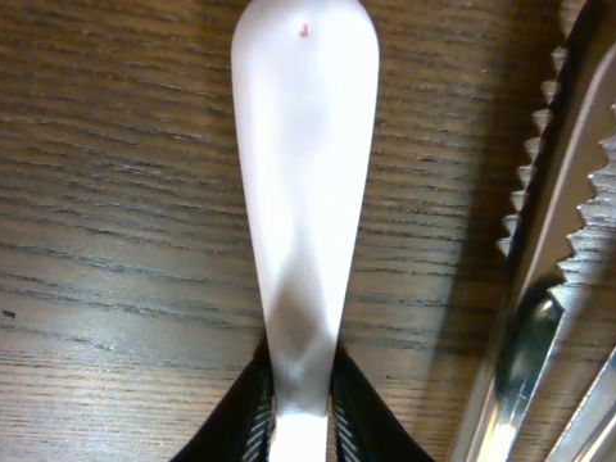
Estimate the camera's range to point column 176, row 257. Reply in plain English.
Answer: The camera is separated from point column 176, row 257 by 0.082 metres.
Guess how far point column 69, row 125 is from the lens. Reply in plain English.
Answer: As far as I can tell, point column 69, row 125 is 0.070 metres from the camera.
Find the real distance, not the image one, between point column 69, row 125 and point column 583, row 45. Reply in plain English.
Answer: The distance separating point column 69, row 125 and point column 583, row 45 is roughly 0.083 metres.
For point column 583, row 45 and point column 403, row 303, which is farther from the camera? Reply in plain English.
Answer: Looking at point column 583, row 45 and point column 403, row 303, the one further back is point column 403, row 303.
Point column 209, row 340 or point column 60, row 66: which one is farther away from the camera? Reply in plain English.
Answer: Of the pair point column 209, row 340 and point column 60, row 66, the one farther out is point column 209, row 340.
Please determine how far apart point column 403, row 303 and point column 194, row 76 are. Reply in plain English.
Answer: The real-world distance between point column 403, row 303 and point column 194, row 76 is approximately 0.059 metres.
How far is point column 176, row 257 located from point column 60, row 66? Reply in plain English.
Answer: Between point column 176, row 257 and point column 60, row 66, the distance is 0.038 metres.
